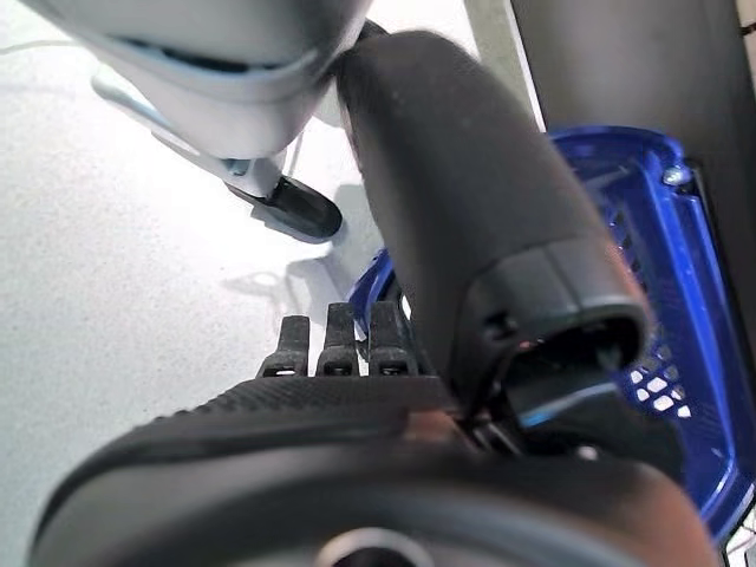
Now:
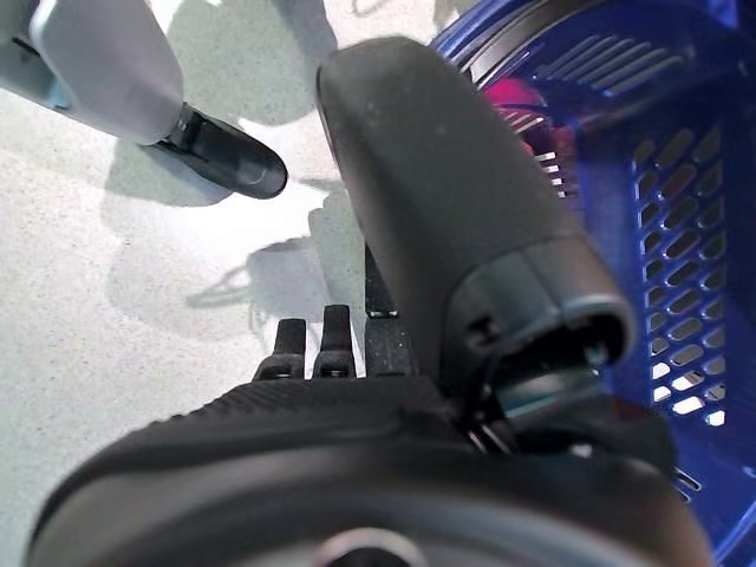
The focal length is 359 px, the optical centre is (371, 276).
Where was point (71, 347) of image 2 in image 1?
[174, 347]
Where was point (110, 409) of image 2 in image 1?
[199, 396]
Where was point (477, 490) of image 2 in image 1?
on the gripper
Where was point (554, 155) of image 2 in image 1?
hidden
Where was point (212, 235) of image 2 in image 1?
[283, 264]
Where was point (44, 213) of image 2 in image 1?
[164, 245]
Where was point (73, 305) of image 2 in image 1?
[179, 314]
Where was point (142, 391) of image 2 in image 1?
[223, 384]
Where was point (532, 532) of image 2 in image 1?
on the gripper
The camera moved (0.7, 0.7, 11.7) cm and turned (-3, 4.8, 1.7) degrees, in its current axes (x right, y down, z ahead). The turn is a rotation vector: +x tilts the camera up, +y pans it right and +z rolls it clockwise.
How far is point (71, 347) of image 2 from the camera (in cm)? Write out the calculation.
Match in image 1: (174, 347)
Lens distortion: small
Without the rotation = (174, 347) rotated by (3, -4.8, -1.7) degrees = (137, 337)
Disparity in x = 137 - 71 = 66 px
Pixels from centre = 137 - 371 = -234 px
Depth = (focal length × move right - pixels from centre × move ahead) / disparity = (359 × 0.7 - (-234) × 11.7) / 66 = (251.3 - (-2737.8)) / 66 = 2989.1 / 66 = 45.3 cm
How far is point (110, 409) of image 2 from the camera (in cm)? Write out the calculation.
Match in image 1: (199, 396)
Lens distortion: small
Without the rotation = (199, 396) rotated by (3, -4.8, -1.7) degrees = (167, 386)
Disparity in x = 167 - 110 = 57 px
Pixels from centre = 167 - 371 = -204 px
Depth = (focal length × move right - pixels from centre × move ahead) / disparity = (359 × 0.7 - (-204) × 11.7) / 57 = (251.3 - (-2386.8)) / 57 = 2638.1 / 57 = 46.3 cm
